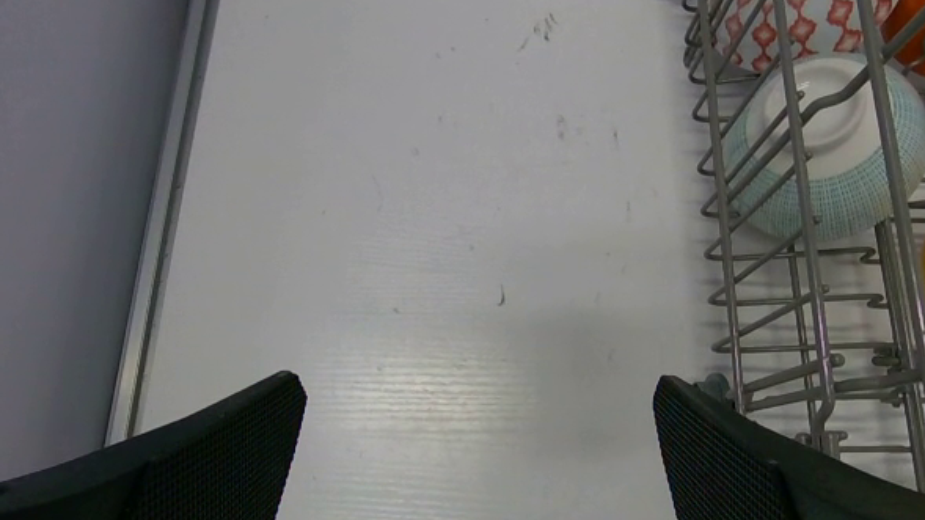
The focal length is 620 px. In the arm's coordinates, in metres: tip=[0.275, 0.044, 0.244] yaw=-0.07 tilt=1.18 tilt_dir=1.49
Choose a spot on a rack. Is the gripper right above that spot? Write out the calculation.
Rack: pixel (877, 357)
Where the gripper would land: (477, 458)
Offset right in the image ≈ 0.249 m
Offset up in the image ≈ 0.064 m
Image right, in the arm's axes = (cos(yaw), sin(yaw)) = (cos(-0.07), sin(-0.07)) = (0.998, -0.070)
Image up, in the arm's axes = (-sin(yaw), cos(yaw)) = (0.070, 0.998)
Move = offset right · image right + offset up · image up = 0.249 · (0.998, -0.070) + 0.064 · (0.070, 0.998) = (0.253, 0.046) m
Goal = tip + move = (0.275, 0.044) + (0.253, 0.046) = (0.528, 0.090) m
Distance to move = √(0.253² + 0.046²) = 0.257 m
Lined up (within 0.02 m)? 0.257 ≥ 0.02, so no
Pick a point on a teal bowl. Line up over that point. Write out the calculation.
Teal bowl: pixel (850, 187)
Where the gripper would land: (477, 458)
Offset right in the image ≈ 0.193 m
Offset up in the image ≈ 0.135 m
Image right, in the arm's axes = (cos(yaw), sin(yaw)) = (cos(-0.07), sin(-0.07)) = (0.998, -0.070)
Image up, in the arm's axes = (-sin(yaw), cos(yaw)) = (0.070, 0.998)
Move = offset right · image right + offset up · image up = 0.193 · (0.998, -0.070) + 0.135 · (0.070, 0.998) = (0.202, 0.121) m
Goal = tip + move = (0.275, 0.044) + (0.202, 0.121) = (0.477, 0.165) m
Distance to move = √(0.202² + 0.121²) = 0.235 m
Lined up to begin with (within 0.02 m)? 0.235 ≥ 0.02, so no
